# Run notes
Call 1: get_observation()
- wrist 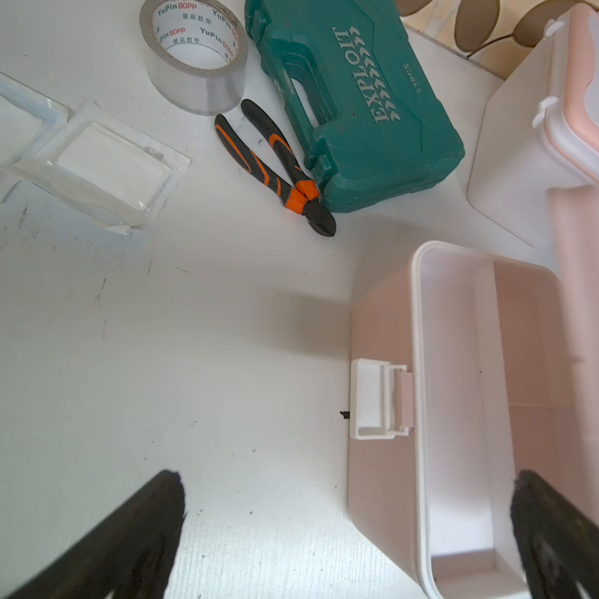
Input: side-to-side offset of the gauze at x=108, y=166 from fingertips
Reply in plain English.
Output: It comes to 217 mm left.
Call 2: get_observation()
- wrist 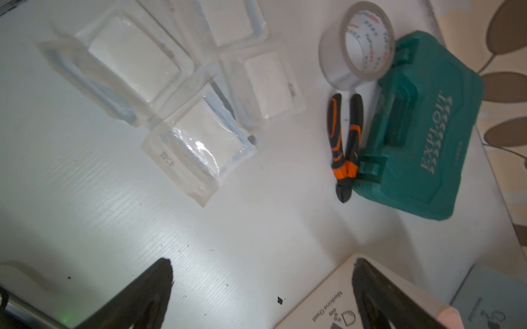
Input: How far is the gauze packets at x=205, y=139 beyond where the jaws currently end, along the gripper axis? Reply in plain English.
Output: 158 mm from the fingertips.
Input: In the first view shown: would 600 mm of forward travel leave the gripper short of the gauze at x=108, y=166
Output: no
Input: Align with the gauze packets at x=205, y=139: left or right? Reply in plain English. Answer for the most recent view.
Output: It's left for the gauze packets at x=205, y=139.
